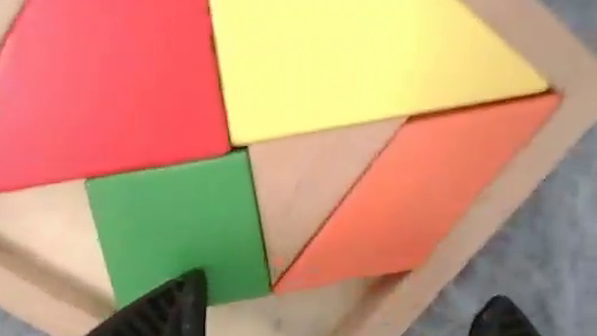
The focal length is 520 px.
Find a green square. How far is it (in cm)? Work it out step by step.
Pixel: (177, 225)
Opposite edges: (103, 253), (259, 221)
Span in the image = sqrt((259 - 103)^2 + (253 - 221)^2) = 159 px
True span ≈ 3.8 cm
Distance = focal length * true span / span in the image = 520 * 3.8 / 159 = 12.4 cm
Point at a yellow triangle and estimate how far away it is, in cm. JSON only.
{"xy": [344, 28], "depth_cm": 10.9}
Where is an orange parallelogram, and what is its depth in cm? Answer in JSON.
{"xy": [413, 191], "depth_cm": 12.2}
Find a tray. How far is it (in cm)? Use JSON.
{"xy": [436, 264], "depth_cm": 12.8}
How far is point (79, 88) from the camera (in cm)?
11.2
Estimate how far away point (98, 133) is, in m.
0.115
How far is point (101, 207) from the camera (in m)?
0.122
